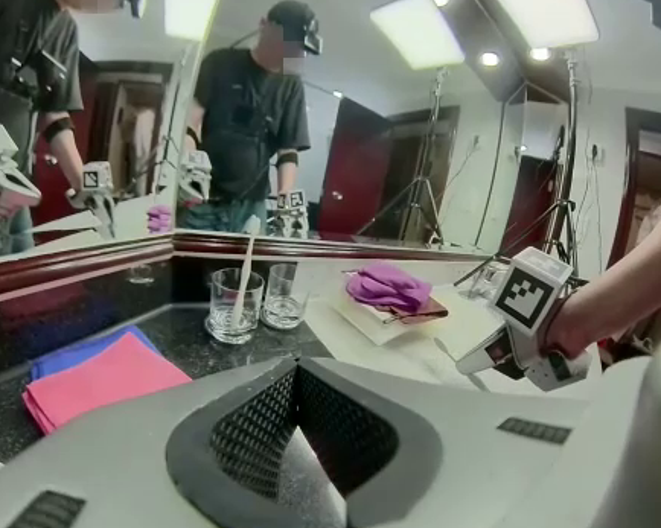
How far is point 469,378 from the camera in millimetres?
360

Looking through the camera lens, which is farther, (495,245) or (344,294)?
(495,245)

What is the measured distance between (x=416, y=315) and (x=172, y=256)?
44.4 cm

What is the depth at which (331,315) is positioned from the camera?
465mm

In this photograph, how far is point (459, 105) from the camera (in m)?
1.456

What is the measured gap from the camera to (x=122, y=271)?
0.232 m

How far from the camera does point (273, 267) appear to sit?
394 millimetres

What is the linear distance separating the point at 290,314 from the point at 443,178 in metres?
1.712

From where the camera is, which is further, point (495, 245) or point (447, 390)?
point (495, 245)

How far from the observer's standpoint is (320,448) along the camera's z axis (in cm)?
9.0

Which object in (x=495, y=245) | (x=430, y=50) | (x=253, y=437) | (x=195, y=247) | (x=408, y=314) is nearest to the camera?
(x=253, y=437)

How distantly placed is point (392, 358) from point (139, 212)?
17.88 inches

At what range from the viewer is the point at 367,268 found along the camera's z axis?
1.585 feet

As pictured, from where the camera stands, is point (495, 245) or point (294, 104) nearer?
point (294, 104)

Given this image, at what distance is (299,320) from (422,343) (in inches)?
9.91

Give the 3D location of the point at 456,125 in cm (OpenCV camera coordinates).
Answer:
(100.3, -103.3, 150.5)

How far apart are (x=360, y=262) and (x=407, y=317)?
181 millimetres

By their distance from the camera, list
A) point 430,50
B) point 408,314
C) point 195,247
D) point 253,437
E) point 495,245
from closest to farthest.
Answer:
point 253,437, point 195,247, point 408,314, point 430,50, point 495,245

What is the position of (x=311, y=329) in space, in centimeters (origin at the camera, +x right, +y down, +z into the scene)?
(-3.3, 11.9, 40.7)

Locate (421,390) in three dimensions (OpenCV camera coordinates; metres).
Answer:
(0.034, 0.046, 0.077)

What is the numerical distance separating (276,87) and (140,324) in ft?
3.298

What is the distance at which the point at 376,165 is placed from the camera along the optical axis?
212.3 cm

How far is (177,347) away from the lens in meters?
0.263
